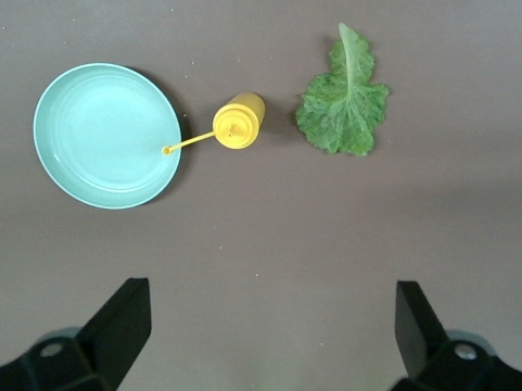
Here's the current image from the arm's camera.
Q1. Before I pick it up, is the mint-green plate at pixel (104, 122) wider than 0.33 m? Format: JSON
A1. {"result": false}

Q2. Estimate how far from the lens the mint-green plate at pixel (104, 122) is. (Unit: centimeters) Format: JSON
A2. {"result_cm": 57.2}

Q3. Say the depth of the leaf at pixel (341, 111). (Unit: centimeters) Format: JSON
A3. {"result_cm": 55.0}

